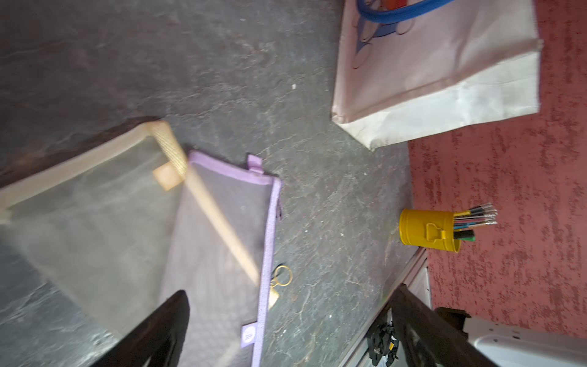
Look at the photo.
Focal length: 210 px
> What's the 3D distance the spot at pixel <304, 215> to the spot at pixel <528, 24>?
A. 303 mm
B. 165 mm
A
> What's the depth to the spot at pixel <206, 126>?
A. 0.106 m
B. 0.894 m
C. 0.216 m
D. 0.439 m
C
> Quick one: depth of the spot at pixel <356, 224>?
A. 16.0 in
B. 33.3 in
A
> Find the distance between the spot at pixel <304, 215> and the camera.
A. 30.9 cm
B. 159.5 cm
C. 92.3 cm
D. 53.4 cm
A
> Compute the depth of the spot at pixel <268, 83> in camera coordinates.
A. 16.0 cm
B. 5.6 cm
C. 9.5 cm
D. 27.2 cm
D
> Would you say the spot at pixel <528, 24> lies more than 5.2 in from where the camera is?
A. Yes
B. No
A
